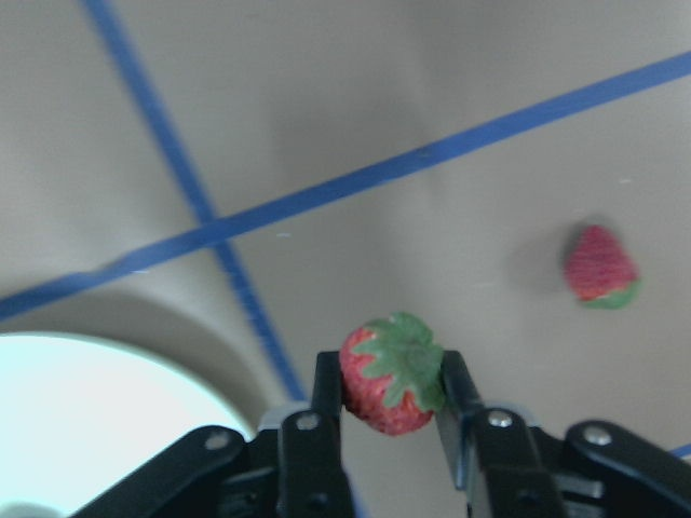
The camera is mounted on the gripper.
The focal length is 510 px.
**Question:** How far off is the surface at (625, 280) from whoever took this picture?
**Answer:** 22.5 cm

**Question:** Determine whether the surface at (270, 460) is positioned farther from the camera than the surface at (498, 162).
**Answer:** no

**Question:** In this picture, how far from the camera is the surface at (63, 444)?
**Answer:** 24.9 cm

**Question:** The surface at (57, 410) is how far from the camera?
**Answer:** 24.0 cm

